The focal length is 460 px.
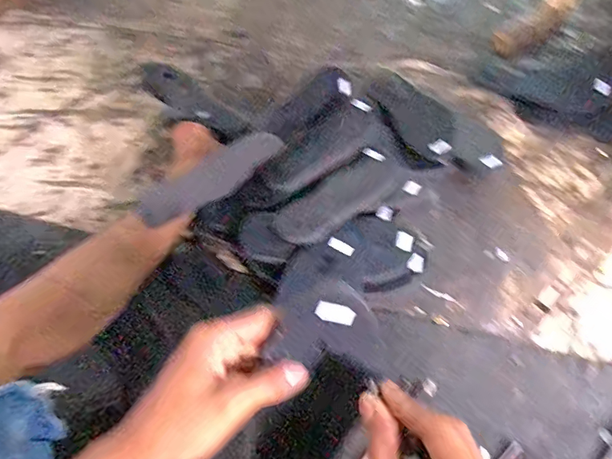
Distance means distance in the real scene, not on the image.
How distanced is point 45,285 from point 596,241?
742 millimetres

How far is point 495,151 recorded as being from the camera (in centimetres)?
75.3

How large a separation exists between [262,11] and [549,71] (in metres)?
0.61

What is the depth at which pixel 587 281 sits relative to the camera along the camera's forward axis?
610 mm

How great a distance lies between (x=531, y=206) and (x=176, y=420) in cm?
60.0

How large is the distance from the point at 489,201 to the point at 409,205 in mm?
131

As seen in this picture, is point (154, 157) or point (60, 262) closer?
point (60, 262)

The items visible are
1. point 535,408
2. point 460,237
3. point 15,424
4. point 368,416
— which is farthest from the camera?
point 460,237

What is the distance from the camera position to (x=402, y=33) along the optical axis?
0.94 meters

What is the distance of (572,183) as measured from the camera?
0.71 m

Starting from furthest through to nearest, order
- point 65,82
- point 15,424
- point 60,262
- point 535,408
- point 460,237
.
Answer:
point 65,82
point 460,237
point 60,262
point 535,408
point 15,424

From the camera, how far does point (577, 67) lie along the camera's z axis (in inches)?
34.62

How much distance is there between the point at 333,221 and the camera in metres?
0.64

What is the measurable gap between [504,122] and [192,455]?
0.73 metres

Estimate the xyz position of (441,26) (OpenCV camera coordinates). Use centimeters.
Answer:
(29.0, -43.3, 96.5)

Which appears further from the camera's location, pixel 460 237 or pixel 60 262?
pixel 460 237

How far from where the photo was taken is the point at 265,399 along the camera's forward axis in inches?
13.03

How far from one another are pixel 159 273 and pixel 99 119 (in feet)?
1.36

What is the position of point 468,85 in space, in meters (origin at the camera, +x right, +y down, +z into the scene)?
(0.307, -0.272, 0.851)

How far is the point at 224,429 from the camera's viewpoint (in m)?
0.32

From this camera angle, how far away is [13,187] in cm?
82.3

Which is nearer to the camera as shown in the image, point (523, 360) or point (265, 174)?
point (523, 360)

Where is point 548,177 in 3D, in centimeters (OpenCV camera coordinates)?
(39.3, -8.4, 72.0)
